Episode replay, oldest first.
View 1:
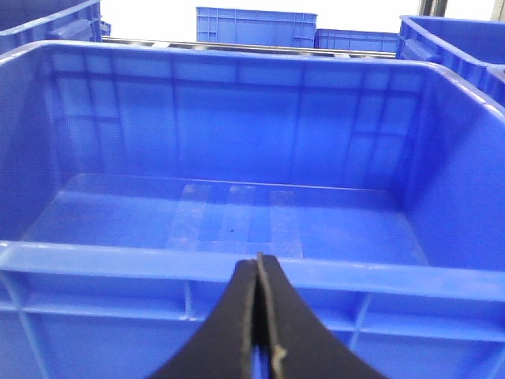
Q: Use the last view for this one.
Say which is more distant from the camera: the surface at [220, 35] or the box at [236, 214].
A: the surface at [220, 35]
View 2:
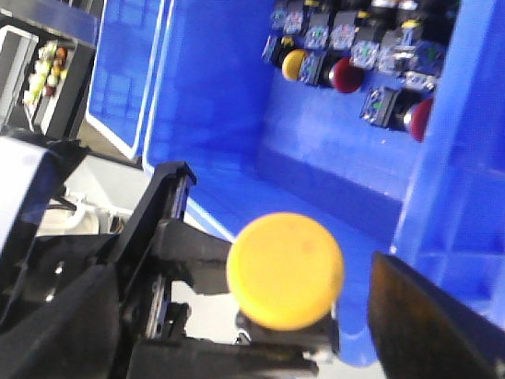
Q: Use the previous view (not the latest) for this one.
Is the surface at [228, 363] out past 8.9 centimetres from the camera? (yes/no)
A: no
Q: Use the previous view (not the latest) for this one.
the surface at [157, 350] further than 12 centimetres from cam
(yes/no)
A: yes
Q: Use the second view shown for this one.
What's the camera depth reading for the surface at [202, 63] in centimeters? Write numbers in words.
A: fifty-five centimetres
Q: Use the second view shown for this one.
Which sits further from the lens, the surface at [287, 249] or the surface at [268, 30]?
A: the surface at [268, 30]
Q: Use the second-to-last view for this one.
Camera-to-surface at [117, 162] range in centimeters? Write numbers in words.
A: forty-five centimetres
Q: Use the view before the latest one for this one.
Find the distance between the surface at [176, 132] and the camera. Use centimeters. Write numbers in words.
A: forty-three centimetres
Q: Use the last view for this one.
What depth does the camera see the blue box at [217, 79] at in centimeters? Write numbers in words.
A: fifty-six centimetres
